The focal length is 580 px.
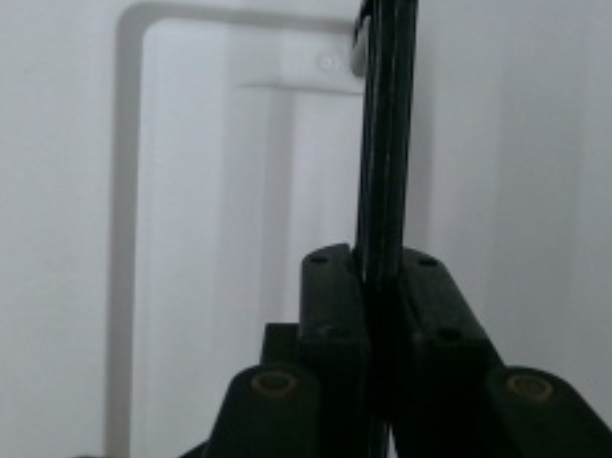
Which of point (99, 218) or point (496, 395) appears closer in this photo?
point (496, 395)

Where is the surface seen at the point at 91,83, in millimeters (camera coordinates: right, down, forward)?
(-94, -64, 256)

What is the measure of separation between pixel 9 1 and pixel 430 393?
0.253 m

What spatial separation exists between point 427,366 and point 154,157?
208mm

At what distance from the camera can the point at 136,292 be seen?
0.264 meters

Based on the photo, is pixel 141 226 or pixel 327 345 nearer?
pixel 327 345

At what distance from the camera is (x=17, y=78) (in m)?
0.251

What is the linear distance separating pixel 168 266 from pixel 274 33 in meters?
0.117

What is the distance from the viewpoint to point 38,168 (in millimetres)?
254

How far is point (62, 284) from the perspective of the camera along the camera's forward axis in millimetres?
258

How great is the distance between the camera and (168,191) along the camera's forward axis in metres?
0.263

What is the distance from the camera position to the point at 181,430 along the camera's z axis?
26.8 centimetres

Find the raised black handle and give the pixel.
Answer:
(382, 117)

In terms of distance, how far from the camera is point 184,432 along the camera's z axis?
0.269 metres

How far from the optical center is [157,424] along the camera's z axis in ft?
0.876

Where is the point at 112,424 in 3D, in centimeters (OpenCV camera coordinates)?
(-9.0, 9.1, 26.4)

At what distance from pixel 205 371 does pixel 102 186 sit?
0.097 meters
